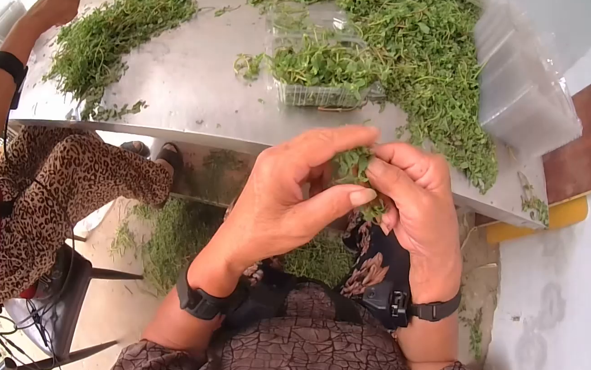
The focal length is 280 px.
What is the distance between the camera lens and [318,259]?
0.985 m

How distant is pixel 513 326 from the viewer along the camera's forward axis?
726 mm

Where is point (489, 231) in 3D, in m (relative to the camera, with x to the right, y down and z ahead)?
(0.883, 0.184, 1.026)

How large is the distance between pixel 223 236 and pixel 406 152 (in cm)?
15.9

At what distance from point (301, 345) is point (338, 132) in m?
0.214

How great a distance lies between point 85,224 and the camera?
38.07 inches

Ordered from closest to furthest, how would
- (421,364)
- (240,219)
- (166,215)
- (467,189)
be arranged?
(240,219), (421,364), (467,189), (166,215)

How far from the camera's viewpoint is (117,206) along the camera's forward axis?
1.030m

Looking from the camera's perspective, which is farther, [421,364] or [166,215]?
[166,215]

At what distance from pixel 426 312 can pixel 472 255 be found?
1010 mm

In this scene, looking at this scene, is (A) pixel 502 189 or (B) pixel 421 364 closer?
(B) pixel 421 364

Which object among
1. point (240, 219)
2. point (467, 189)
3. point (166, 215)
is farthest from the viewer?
point (166, 215)

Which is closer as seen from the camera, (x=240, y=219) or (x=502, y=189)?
(x=240, y=219)

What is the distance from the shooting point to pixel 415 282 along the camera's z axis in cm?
25.3

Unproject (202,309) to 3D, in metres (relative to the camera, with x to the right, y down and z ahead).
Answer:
(-0.083, 0.108, 0.219)

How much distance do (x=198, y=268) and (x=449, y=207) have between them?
0.708ft

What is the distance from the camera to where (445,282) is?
226mm

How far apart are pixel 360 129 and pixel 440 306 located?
0.195 meters

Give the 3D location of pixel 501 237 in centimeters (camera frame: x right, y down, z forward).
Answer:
(94.1, 20.6, 100.0)

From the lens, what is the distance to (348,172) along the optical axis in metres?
0.211

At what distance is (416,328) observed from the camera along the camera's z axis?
0.843 feet

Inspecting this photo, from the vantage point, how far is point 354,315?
38.0cm

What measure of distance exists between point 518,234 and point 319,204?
120.6 centimetres
